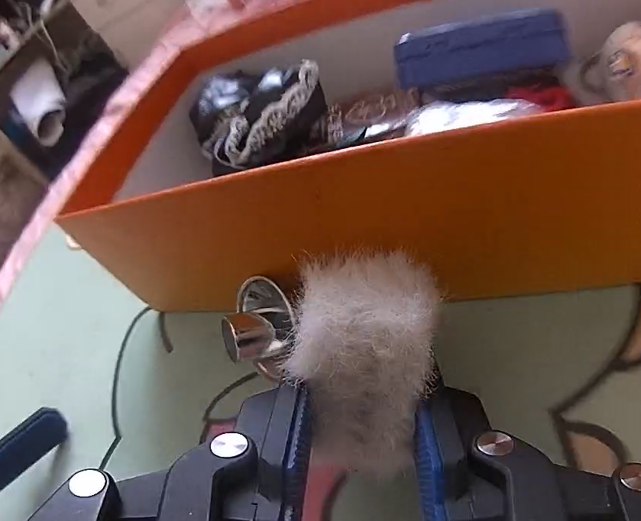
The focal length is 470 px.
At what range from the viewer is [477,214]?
0.11 m

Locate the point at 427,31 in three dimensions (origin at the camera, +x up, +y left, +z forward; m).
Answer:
(0.082, -0.037, 0.151)

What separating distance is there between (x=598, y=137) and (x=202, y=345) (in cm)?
16.0

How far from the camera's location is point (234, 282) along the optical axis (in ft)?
0.54

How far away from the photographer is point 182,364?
186mm

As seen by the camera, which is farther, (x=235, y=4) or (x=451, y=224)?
(x=235, y=4)

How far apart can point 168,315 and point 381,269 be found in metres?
0.13

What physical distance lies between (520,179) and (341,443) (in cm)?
7.3

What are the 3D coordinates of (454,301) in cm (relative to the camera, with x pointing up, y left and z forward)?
(-1.3, -4.2, 14.5)

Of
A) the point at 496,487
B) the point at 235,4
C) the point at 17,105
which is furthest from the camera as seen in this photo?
the point at 17,105

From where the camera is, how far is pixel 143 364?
197mm

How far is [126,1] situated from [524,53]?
1.52 meters

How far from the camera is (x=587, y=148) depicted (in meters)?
0.08

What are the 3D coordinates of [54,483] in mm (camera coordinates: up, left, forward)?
(-104, 125, 176)

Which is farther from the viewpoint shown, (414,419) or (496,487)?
(414,419)

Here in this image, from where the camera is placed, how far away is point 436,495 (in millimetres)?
72

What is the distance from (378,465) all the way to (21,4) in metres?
2.31

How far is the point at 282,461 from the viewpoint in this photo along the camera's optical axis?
3.10 inches

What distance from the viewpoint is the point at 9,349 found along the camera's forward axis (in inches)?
10.61

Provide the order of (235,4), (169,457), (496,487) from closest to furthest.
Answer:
(496,487) < (169,457) < (235,4)

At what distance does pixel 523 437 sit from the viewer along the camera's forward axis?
112mm

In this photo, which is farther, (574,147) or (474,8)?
(474,8)

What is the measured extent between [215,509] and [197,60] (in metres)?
0.23
